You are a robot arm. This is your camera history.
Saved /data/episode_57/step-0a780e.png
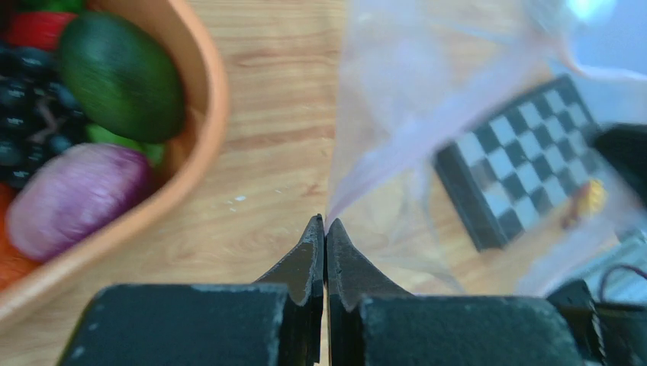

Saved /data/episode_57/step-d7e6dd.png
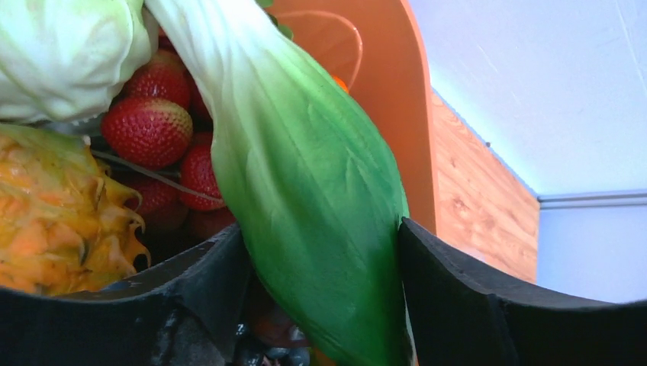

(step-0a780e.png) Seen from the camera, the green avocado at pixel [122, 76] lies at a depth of 16 cm.
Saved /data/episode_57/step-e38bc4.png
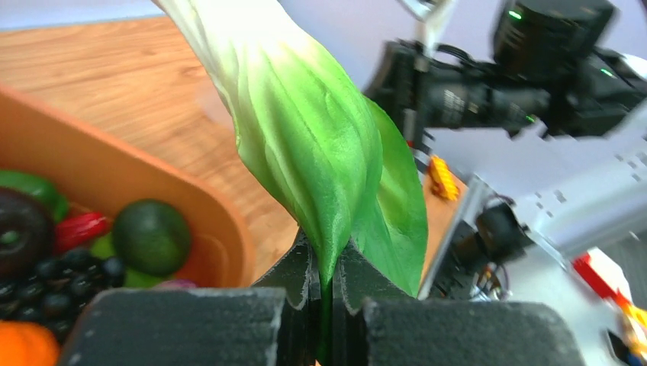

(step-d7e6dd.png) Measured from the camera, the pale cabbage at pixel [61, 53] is 11 cm away.
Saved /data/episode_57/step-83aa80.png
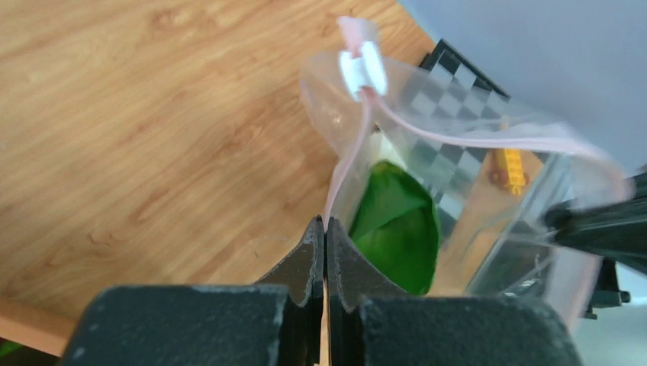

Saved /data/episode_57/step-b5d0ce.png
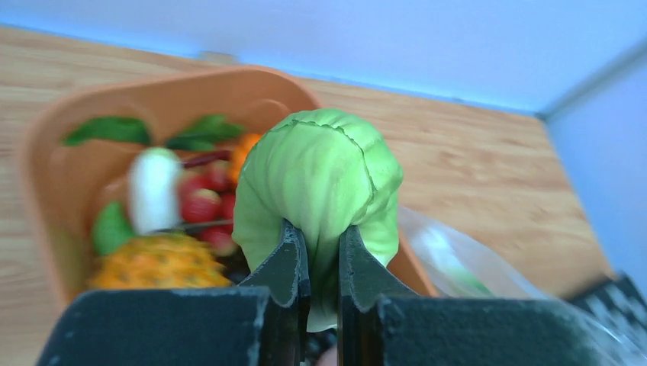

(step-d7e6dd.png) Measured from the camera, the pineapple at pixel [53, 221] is 10 cm away.
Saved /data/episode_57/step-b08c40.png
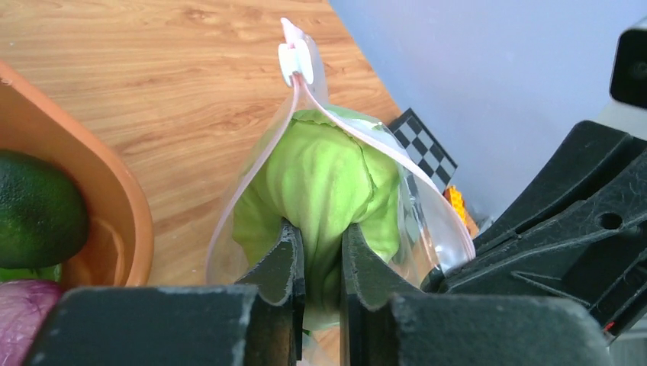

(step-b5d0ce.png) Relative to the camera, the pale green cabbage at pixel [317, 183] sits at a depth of 12 cm.
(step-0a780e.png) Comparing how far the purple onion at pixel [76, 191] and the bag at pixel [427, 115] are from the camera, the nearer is the purple onion.
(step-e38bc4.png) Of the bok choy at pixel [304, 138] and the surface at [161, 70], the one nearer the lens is the bok choy at pixel [304, 138].
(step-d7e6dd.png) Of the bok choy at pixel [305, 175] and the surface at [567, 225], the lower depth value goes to the bok choy at pixel [305, 175].
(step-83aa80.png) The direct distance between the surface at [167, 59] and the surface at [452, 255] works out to 46 cm.
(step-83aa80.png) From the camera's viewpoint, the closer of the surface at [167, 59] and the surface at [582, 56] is the surface at [167, 59].
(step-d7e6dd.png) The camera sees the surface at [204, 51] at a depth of 12 cm.
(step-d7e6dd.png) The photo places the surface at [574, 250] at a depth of 77 cm.
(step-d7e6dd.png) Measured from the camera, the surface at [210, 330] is 9 cm away.
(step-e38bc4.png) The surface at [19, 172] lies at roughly 28 cm from the camera.
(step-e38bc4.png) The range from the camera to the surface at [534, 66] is 25 cm.
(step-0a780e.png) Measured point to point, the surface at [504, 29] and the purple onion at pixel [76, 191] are 66 cm apart.
